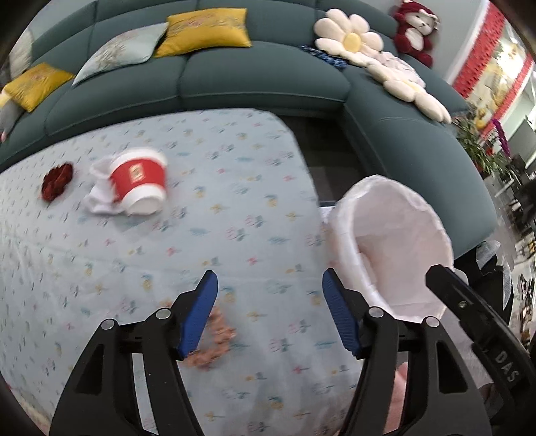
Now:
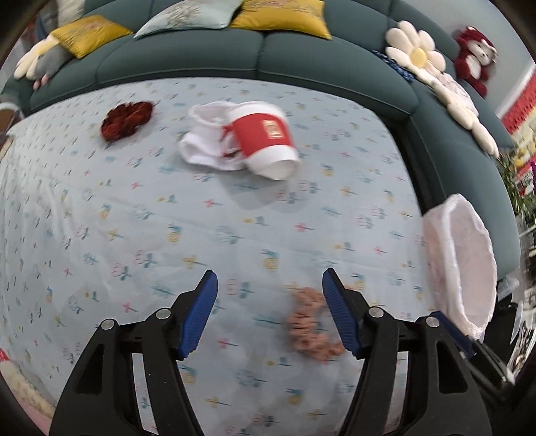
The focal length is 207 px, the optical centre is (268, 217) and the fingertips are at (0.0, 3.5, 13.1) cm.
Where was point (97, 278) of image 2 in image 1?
[51, 308]
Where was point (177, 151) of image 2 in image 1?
[89, 202]
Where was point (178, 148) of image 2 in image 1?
[86, 202]
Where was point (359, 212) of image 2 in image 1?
[231, 225]
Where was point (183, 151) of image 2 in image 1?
[88, 204]
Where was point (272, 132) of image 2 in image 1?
[135, 175]
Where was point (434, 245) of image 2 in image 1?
[334, 242]
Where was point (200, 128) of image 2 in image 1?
[99, 181]
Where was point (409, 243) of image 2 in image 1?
[297, 245]
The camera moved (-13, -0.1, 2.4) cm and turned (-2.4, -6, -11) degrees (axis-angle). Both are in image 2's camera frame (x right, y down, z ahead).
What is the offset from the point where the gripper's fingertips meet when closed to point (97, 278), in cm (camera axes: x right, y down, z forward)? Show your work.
Same point in image 1: (51, 308)
Lens distortion: too large to triangulate
Estimated depth ≈ 15.1 cm
Right of the camera ≈ -17.7 cm
Down from the camera ≈ 6.3 cm
From the fingertips = (right, down, depth) − fingertips = (-17.7, 6.3, 15.1) − (0.0, 3.5, 13.1) = (-17.7, 2.8, 2.0) cm
Between the fingers? no
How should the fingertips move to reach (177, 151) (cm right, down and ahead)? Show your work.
Same point in image 1: (89, 202)
Lens distortion: too large to triangulate
Estimated depth ≈ 23.1 cm
Right of the camera ≈ -11.4 cm
Down from the camera ≈ -8.3 cm
From the fingertips = (right, down, depth) − fingertips = (-11.4, -8.3, 23.1) − (0.0, 3.5, 13.1) = (-11.4, -11.8, 10.0) cm
Between the fingers? no
